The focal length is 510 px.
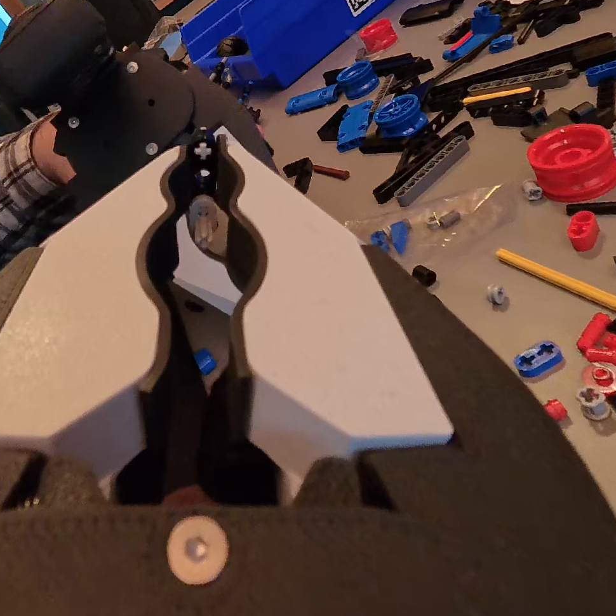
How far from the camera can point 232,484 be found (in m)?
0.220

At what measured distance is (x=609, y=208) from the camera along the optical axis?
0.231 meters

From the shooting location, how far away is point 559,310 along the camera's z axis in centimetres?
21.7

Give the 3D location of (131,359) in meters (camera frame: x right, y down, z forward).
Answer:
(-0.026, 0.007, 0.072)

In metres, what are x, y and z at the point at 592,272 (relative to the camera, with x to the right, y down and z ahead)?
(0.103, -0.018, 0.220)

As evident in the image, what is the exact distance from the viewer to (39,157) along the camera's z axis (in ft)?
1.023

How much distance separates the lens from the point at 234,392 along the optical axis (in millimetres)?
78

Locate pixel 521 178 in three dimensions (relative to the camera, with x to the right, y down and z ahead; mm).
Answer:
(102, -69, 272)

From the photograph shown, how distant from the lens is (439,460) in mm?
71

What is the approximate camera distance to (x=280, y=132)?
1.514 ft

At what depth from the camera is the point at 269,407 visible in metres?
0.075

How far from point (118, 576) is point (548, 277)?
0.675ft

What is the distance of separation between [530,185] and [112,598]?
0.252m

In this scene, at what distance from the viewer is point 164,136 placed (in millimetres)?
228
